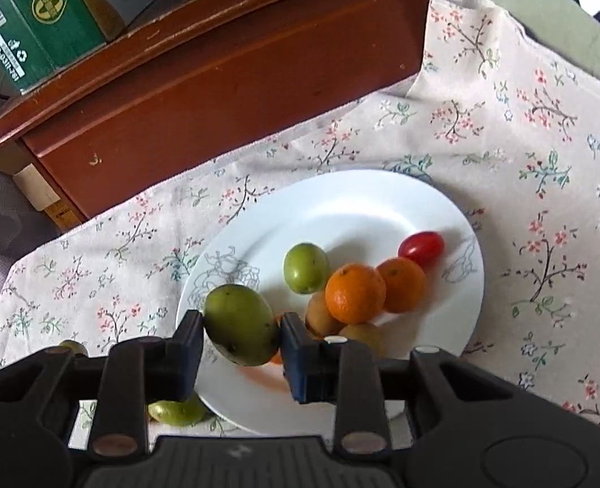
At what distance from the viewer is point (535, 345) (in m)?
0.20

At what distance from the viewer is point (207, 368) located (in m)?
0.25

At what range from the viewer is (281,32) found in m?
0.33

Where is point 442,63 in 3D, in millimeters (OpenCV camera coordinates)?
(130, -155, 335)

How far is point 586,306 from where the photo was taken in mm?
199

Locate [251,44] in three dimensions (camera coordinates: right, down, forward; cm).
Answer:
(-3.7, -17.0, 33.0)

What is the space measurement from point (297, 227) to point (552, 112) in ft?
0.68

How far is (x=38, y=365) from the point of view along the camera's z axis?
73 millimetres

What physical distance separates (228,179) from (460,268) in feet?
0.74

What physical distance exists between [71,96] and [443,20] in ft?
1.06

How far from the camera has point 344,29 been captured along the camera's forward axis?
333mm

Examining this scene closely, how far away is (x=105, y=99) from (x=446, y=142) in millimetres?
303

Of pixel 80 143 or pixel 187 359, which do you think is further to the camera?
pixel 80 143

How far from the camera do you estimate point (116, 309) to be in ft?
1.10

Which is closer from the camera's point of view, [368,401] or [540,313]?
[368,401]

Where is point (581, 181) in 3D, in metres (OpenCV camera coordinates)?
(0.192, -0.038, 0.237)

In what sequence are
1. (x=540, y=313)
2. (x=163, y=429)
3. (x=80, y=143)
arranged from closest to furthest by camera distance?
1. (x=540, y=313)
2. (x=163, y=429)
3. (x=80, y=143)

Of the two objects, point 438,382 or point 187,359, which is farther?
point 187,359

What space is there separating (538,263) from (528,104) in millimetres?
118

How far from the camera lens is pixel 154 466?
5.1 cm

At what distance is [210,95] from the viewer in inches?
14.18

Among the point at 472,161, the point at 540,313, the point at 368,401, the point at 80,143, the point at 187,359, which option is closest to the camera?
the point at 368,401

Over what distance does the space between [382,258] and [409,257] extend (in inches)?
1.18
